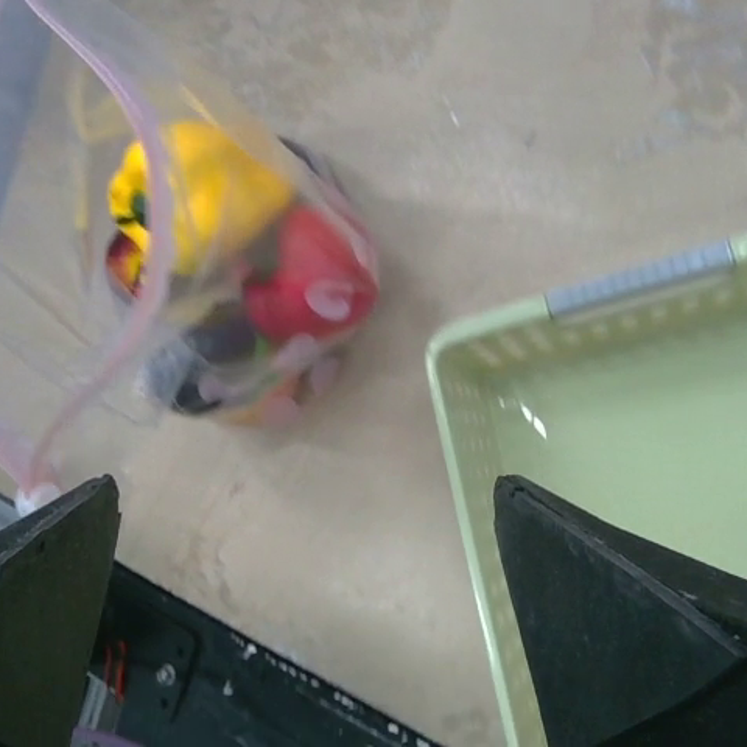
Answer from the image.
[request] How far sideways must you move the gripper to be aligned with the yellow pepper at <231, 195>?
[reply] Left: 39 mm.
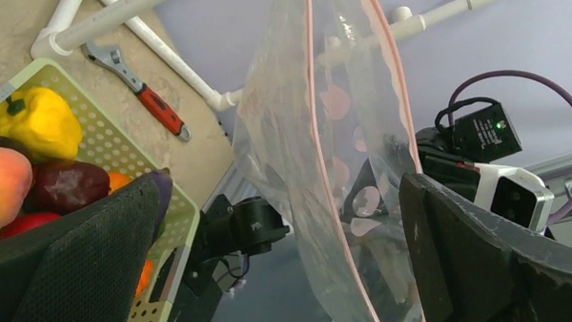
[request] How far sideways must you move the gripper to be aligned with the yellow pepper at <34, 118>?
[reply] Left: 284 mm.
